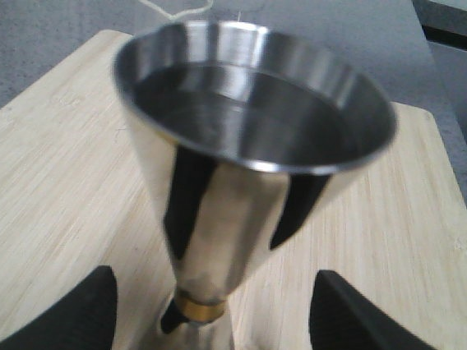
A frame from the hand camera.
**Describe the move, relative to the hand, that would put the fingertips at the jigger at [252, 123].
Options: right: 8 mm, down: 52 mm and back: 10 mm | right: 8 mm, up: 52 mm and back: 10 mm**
right: 8 mm, up: 52 mm and back: 10 mm

